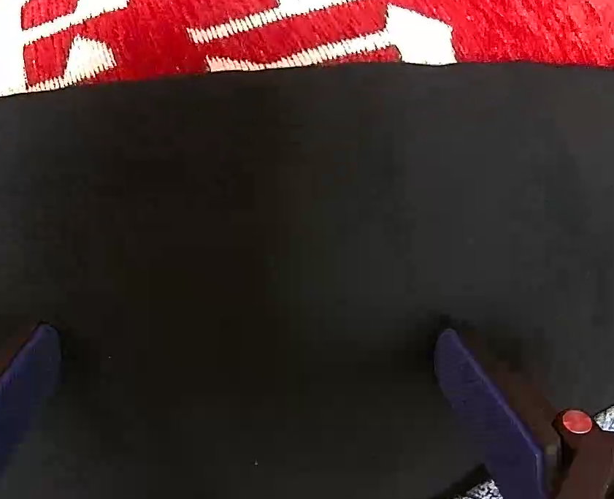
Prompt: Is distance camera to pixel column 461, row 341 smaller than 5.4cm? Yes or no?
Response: No

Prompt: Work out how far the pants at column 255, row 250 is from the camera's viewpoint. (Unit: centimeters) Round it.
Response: The distance between the lens and the pants at column 255, row 250 is 12cm.

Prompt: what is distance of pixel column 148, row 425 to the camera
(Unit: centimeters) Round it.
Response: From where the picture was taken, pixel column 148, row 425 is about 11cm away.

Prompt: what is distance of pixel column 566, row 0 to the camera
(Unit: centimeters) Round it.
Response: Pixel column 566, row 0 lies at roughly 15cm from the camera.

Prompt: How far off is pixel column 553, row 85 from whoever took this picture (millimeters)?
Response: From the viewpoint of this photo, pixel column 553, row 85 is 141mm away.

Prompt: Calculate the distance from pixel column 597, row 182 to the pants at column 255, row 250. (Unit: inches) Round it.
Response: Pixel column 597, row 182 and the pants at column 255, row 250 sit about 5in from each other.

